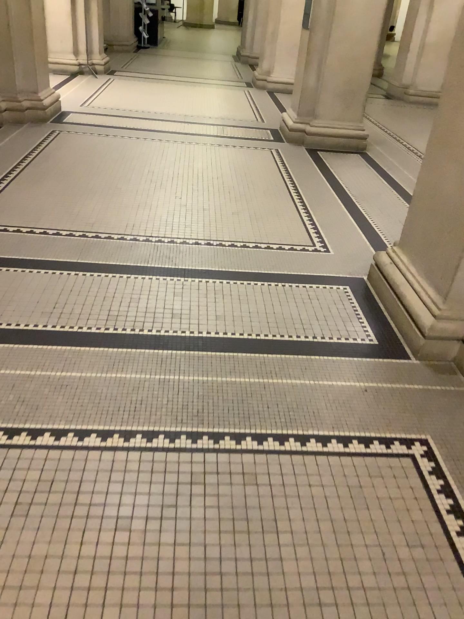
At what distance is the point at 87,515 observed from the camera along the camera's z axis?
1557 mm

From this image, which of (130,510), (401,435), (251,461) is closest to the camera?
(130,510)

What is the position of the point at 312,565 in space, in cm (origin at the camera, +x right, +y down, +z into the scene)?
(23, 76, 148)

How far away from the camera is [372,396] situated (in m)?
2.16

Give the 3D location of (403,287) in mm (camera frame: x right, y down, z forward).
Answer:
(886, -77, 2639)

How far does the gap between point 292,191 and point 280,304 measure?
1938 mm

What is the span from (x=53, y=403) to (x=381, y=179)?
3945 millimetres

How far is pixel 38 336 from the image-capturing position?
7.57ft

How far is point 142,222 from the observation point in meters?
3.55

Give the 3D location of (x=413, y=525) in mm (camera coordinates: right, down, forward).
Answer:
(579, 705, 1634)

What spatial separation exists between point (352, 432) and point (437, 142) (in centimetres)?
150

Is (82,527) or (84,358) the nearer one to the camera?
(82,527)

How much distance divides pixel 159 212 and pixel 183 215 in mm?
176

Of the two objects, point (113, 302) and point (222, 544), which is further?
point (113, 302)

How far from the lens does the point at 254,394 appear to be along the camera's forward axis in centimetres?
212

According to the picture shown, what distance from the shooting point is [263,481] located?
68.3 inches

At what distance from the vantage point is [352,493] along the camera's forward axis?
1722 millimetres

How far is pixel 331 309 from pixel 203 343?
787mm

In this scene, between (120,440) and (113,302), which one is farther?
(113,302)

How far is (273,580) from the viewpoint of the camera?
1437mm

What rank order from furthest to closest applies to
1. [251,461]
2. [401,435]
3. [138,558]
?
[401,435] → [251,461] → [138,558]

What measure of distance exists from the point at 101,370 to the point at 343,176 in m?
3.50

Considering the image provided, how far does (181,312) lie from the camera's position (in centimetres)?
259
